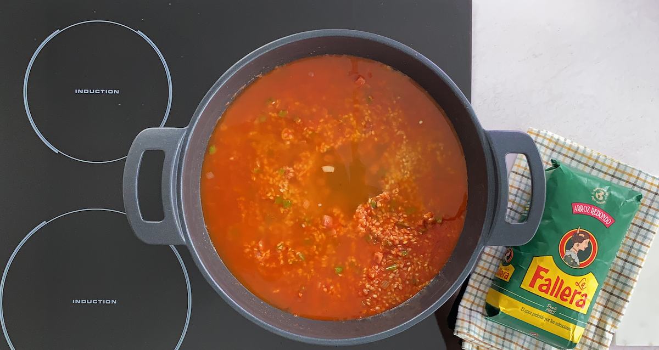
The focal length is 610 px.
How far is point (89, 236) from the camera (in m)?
0.634
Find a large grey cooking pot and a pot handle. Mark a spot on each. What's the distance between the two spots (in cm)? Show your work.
Large grey cooking pot: pixel (284, 52), depth ≈ 60.9 cm
Pot handle: pixel (168, 185), depth ≈ 57.1 cm
Offset in the image plane ≈ 17.0 cm
Depth offset = 60.9 - 57.1 = 3.8 cm
Total distance = √(offset in the image plane² + depth offset²) = √(17.0² + 3.8²) = 17.4 cm
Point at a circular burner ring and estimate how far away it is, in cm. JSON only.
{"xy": [49, 39], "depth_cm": 63.6}
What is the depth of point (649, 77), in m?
0.671
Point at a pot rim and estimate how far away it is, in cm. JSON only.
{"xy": [194, 244], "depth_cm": 60.1}
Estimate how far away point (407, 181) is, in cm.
63.3
